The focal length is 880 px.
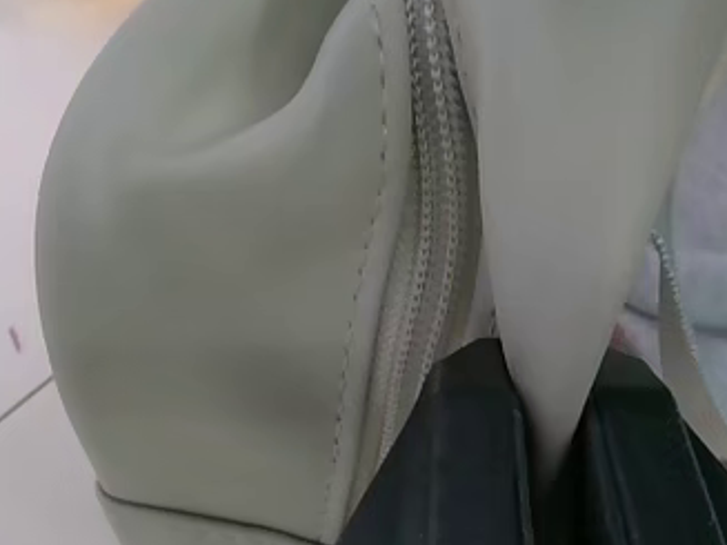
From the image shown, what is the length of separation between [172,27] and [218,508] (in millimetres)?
69

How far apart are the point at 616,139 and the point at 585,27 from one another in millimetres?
12

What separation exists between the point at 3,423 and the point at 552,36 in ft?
0.71

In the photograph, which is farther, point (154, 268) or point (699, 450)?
point (154, 268)

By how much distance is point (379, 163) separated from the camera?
10.0 cm

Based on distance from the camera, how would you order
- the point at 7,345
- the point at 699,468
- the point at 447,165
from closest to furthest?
1. the point at 699,468
2. the point at 447,165
3. the point at 7,345

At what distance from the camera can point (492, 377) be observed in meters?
0.08

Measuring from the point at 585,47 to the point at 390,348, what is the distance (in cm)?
4.4

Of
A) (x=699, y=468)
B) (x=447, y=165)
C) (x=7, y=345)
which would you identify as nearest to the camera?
(x=699, y=468)

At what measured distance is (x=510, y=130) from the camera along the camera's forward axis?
0.08 m

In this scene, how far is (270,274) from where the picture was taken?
0.11 meters

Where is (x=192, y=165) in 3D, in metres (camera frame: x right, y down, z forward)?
(-0.021, -0.013, 0.111)

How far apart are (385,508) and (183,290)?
5.7cm

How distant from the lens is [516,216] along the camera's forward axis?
0.268 ft

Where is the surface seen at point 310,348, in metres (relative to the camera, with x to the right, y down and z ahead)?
(-0.007, 0.010, 0.113)

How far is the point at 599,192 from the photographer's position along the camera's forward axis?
79 millimetres

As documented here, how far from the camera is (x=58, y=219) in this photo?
0.12 meters

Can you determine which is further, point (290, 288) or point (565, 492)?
point (290, 288)

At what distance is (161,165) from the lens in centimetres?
11.3

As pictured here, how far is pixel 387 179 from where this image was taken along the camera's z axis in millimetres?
99

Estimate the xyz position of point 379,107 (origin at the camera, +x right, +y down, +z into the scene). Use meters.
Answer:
(0.002, -0.018, 0.099)

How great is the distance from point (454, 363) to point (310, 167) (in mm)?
33

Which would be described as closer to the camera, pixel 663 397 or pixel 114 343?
pixel 663 397
